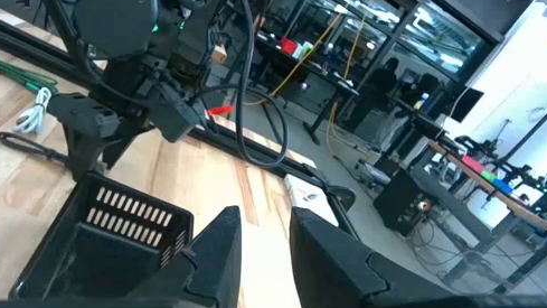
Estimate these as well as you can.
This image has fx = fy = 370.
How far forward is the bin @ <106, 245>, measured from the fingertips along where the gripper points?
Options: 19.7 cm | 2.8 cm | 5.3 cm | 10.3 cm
19.7 cm
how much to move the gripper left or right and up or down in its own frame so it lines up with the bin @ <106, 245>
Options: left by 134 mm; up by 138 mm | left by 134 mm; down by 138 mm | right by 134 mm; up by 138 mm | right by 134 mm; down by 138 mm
left by 134 mm; down by 138 mm
